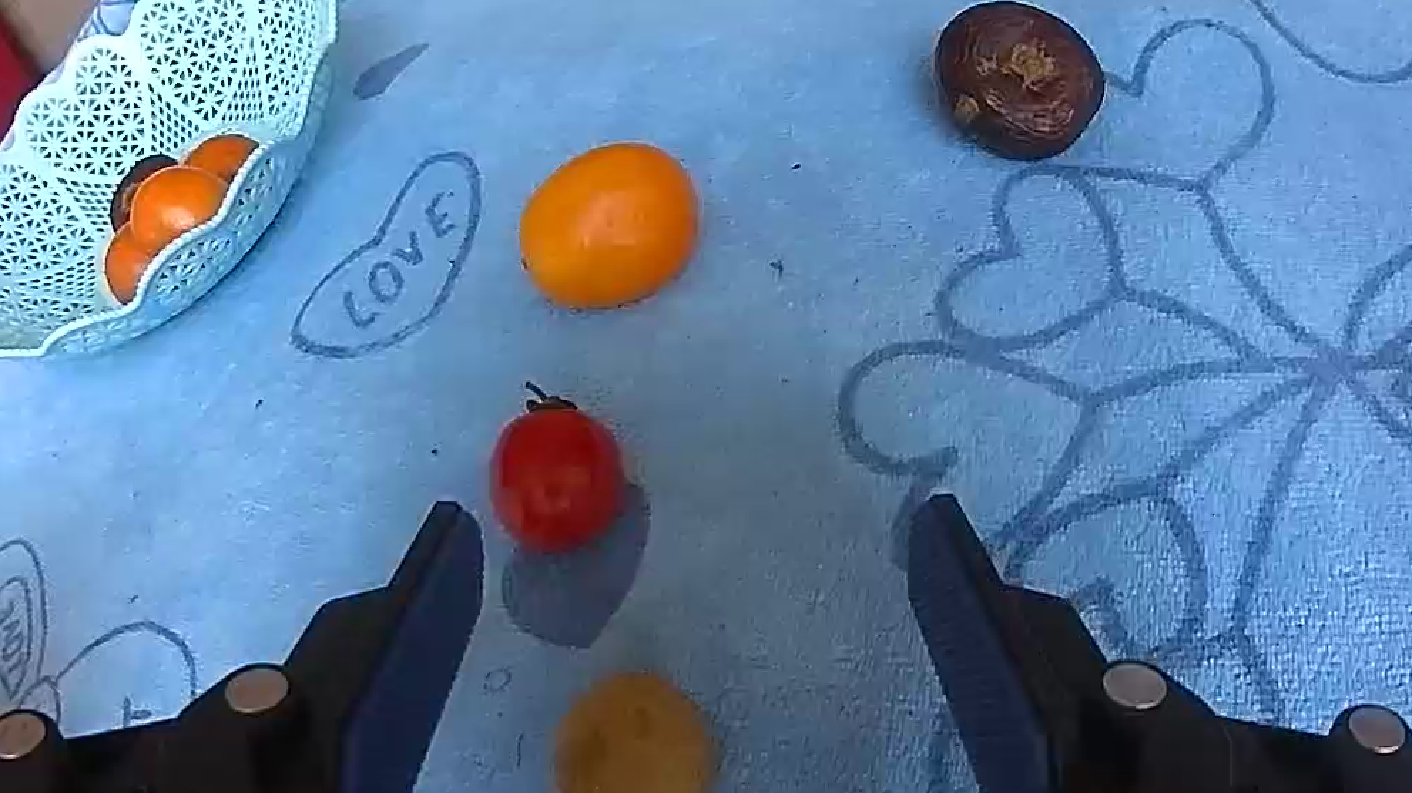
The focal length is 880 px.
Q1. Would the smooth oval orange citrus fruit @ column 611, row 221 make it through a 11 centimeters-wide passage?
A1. Yes.

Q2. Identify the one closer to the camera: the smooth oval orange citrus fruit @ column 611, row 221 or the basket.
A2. The smooth oval orange citrus fruit is in front.

